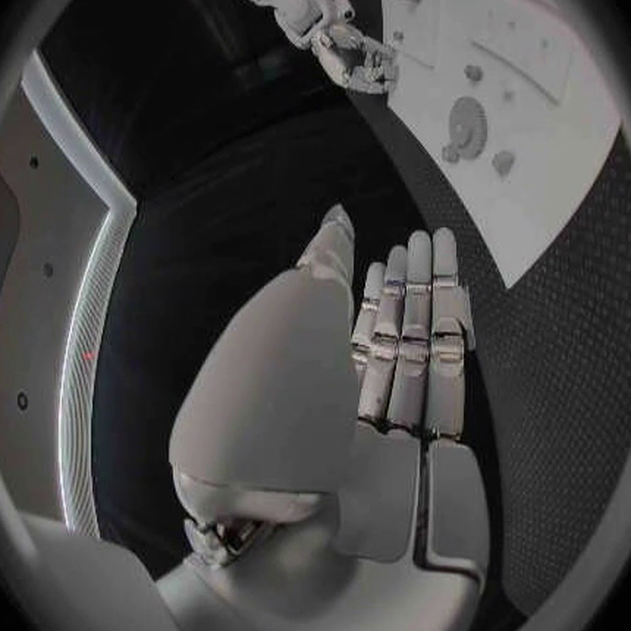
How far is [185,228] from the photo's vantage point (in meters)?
0.99

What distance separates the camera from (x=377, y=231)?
738 millimetres

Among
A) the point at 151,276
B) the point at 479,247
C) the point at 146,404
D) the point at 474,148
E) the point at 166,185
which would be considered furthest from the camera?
the point at 166,185

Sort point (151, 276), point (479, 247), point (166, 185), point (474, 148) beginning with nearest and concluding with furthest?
point (474, 148) < point (479, 247) < point (151, 276) < point (166, 185)

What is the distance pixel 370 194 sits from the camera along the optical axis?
32.52 inches

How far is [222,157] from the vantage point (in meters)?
1.20

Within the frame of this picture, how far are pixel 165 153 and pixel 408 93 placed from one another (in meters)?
1.70

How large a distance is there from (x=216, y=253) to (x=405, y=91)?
34.86 inches

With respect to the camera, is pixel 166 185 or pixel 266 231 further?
pixel 166 185

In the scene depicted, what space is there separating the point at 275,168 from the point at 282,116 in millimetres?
569

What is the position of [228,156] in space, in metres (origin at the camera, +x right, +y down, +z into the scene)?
(-0.635, -0.914, 1.192)

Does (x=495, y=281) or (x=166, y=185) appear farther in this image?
(x=166, y=185)

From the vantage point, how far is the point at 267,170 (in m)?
1.02

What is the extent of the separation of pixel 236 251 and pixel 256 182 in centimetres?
39.9

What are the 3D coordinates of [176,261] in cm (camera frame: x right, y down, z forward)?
(-74.0, -22.0, 90.8)

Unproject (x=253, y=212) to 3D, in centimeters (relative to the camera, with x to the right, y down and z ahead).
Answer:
(-30.8, -40.6, 91.3)

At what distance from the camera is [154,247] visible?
100.4 cm

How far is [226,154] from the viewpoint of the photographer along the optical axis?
1.20m

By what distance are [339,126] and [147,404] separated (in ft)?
5.35

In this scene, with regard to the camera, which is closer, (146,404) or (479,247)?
(479,247)

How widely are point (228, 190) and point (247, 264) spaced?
1.740 ft

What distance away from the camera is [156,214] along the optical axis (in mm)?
1145

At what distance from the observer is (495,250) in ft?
0.60
